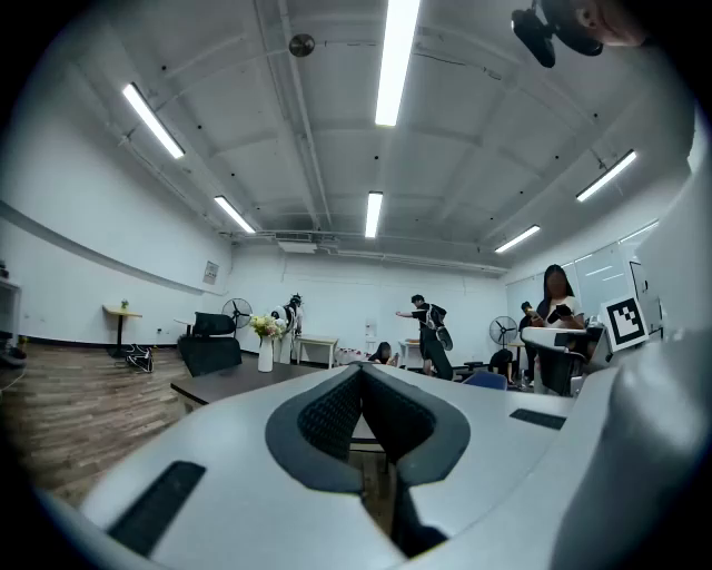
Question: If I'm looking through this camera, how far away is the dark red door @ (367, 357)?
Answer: This image doesn't seem to have a dark red door in it.

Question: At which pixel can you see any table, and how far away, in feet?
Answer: (228, 383), 2.0 feet

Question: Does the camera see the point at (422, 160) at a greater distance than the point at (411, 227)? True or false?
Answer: False.

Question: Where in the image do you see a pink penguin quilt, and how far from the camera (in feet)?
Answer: I don't see any pink penguin quilt in this image.

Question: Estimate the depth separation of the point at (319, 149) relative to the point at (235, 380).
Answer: Around 4.6 feet.

